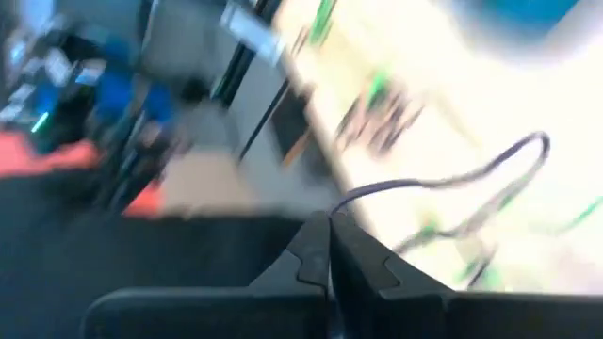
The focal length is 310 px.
Query: Let me know the depth of pixel (418, 83).
A) 219 mm B) 370 mm C) 76 mm D) 129 mm
Result: B)
Query: Pixel (322, 27) and pixel (418, 83): distance?
A) 359 mm B) 166 mm C) 244 mm D) 527 mm
Result: C)
Query: How far is pixel (394, 126) located from pixel (522, 129)?
A) 279 mm B) 144 mm C) 544 mm D) 74 mm
Result: B)
Query: Pixel (322, 27): less than 1000 mm from camera?
A) No B) Yes
Result: B)
Query: Distance, pixel (334, 252) to pixel (301, 181)?
A) 1841 mm B) 1045 mm
Result: A)
Query: Depth to pixel (334, 252), please.
A) 44 mm B) 89 mm
Result: B)
